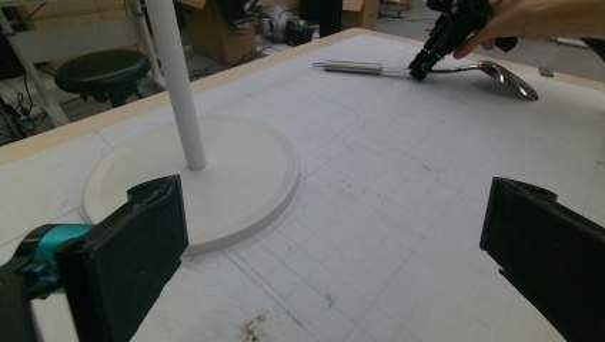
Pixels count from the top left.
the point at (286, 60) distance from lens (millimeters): 590
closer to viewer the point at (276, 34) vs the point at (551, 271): point at (551, 271)
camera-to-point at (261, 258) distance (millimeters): 247
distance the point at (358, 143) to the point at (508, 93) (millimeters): 295
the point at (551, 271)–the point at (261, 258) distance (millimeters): 205
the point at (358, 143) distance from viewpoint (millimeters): 374
